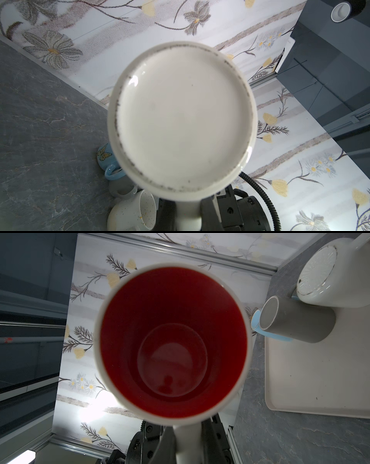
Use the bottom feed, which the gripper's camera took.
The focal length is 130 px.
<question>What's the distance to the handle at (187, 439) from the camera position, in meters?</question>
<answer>I'd say 0.068 meters.</answer>
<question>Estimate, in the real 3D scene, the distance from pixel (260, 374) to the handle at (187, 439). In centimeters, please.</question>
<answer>Estimated: 51.0 centimeters.</answer>
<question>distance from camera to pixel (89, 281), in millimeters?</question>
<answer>The camera is 656 millimeters from pixel (89, 281).</answer>
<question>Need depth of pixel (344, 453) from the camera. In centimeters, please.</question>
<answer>Approximately 20.6 centimeters.</answer>
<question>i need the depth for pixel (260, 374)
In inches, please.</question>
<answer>Somewhere near 19.6 inches.</answer>
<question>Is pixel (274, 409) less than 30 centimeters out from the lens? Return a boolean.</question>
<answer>false</answer>
